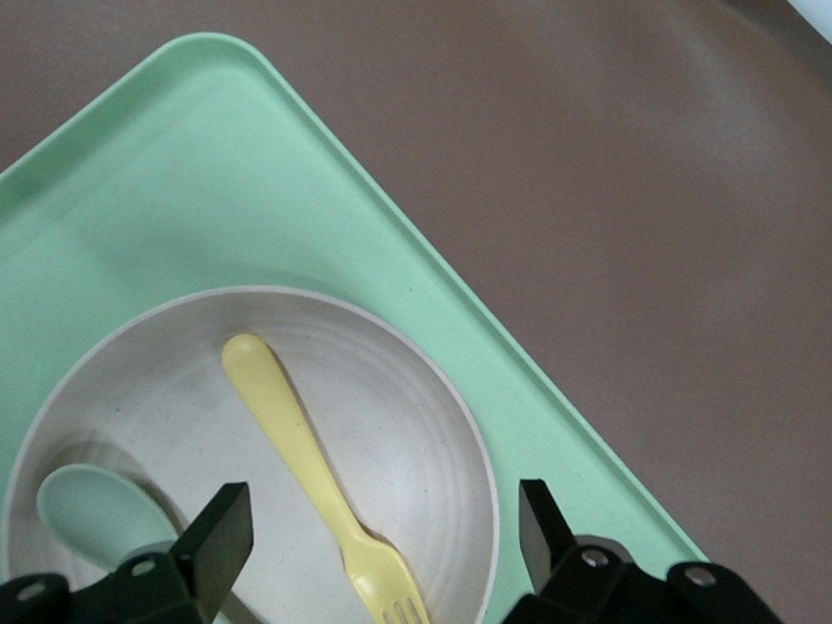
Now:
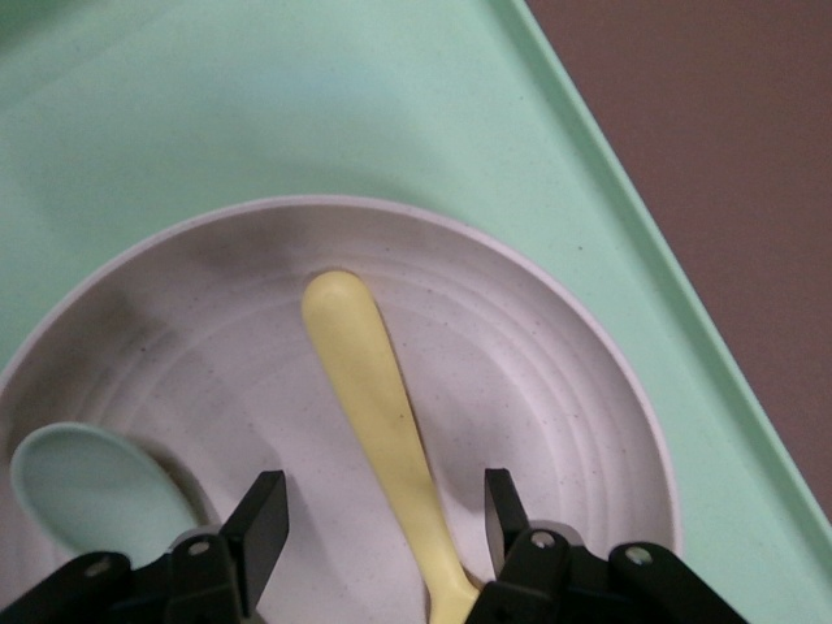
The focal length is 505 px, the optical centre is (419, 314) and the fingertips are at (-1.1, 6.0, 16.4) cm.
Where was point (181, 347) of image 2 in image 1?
[144, 404]
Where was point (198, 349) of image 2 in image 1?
[156, 403]
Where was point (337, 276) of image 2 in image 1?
[242, 337]
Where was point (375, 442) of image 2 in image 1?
[286, 448]
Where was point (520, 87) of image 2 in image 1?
[350, 189]
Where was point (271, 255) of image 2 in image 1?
[195, 331]
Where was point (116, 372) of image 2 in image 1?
[101, 428]
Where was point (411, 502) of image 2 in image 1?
[317, 485]
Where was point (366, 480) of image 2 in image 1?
[285, 475]
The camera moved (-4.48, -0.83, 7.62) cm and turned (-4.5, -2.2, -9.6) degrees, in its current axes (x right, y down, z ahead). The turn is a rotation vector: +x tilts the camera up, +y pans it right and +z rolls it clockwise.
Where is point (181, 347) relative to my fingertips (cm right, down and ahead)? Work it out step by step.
In image 1: (144, 404)
Lens distortion: small
With the camera's turn undone = (144, 404) rotated by (4.5, 2.2, 9.6) degrees = (163, 318)
Shift in y = 318 - 347 = -29 px
Pixels from centre = 318 - 314 = 4 px
Depth = (focal length · move down - pixels from centre · move ahead) / shift = (505 · (-0.83) - 4 · 7.62) / (-29) = (-419.15 - 30.48) / (-29) = -449.63 / (-29) = 15.5 cm
Right of the camera = (x - centre x) · depth / focal length = (181 - 419) · 15.5 / 505 = -7.3 cm
Down from the camera = (y - centre y) · depth / focal length = (347 - 314) · 15.5 / 505 = 1.0 cm
From the fingertips = (right, down, depth) - fingertips = (-7.3, 1.0, 15.5) - (-1.1, 6.0, 16.4) = (-6.2, -5.0, -0.9) cm
Would the fingertips close on that exact spot? no
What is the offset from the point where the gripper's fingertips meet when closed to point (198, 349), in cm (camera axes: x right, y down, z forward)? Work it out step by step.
In image 1: (156, 403)
Lens distortion: small
With the camera's turn undone = (156, 403) rotated by (4.5, 2.2, 9.6) degrees = (174, 319)
Shift in y = 319 - 349 = -30 px
Pixels from centre = 319 - 314 = 5 px
Depth = (focal length · move down - pixels from centre · move ahead) / shift = (505 · (-0.83) - 5 · 7.62) / (-30) = (-419.15 - 38.1) / (-30) = -457.25 / (-30) = 15.2 cm
Right of the camera = (x - centre x) · depth / focal length = (198 - 419) · 15.2 / 505 = -6.7 cm
Down from the camera = (y - centre y) · depth / focal length = (349 - 314) · 15.2 / 505 = 1.1 cm
From the fingertips = (right, down, depth) - fingertips = (-6.7, 1.1, 15.2) - (-1.1, 6.0, 16.4) = (-5.6, -4.9, -1.2) cm
Would the fingertips close on that exact spot? no
